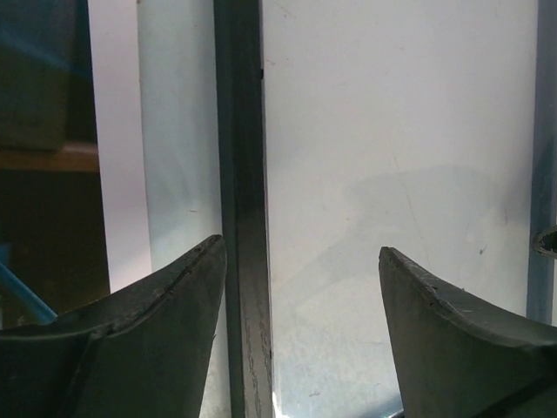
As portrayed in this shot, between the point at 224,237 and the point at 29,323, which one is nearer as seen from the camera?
the point at 29,323

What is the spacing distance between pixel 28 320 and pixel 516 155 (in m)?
0.362

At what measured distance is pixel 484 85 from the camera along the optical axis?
0.932 ft

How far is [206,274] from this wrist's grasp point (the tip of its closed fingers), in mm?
40

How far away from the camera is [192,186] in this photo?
16.6 cm

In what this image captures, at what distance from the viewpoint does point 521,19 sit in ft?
1.015

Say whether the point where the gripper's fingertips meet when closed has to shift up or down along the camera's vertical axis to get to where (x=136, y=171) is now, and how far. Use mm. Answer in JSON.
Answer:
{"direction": "up", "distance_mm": 33}

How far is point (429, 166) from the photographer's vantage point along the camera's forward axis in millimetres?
253

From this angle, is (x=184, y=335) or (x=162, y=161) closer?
(x=184, y=335)

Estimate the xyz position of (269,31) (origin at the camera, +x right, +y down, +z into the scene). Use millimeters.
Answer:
(-4, -85, 181)

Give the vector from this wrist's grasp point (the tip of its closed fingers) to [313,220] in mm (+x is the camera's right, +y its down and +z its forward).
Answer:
(11, -12, 53)

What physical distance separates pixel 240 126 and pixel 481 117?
212 mm

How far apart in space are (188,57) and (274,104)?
1.77 inches

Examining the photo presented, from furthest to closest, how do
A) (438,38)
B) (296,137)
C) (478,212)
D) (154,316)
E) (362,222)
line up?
(478,212), (438,38), (362,222), (296,137), (154,316)

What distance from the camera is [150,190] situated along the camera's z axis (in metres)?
0.157

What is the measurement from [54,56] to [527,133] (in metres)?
0.363

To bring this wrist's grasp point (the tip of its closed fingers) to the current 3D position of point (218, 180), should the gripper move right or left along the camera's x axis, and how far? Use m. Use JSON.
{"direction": "left", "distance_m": 0.036}

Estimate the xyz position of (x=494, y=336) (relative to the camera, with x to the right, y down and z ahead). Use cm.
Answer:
(3.7, 2.2, 6.1)

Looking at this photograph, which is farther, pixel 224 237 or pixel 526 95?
pixel 526 95

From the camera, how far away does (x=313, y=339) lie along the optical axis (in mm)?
208

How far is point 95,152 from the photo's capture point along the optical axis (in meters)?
0.145

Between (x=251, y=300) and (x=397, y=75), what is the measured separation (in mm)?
162

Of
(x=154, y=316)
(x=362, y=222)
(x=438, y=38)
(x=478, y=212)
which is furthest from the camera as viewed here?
(x=478, y=212)

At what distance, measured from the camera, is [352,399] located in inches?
8.97

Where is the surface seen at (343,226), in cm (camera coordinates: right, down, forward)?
(3.8, 1.0, 21.4)

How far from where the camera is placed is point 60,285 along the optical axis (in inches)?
5.58
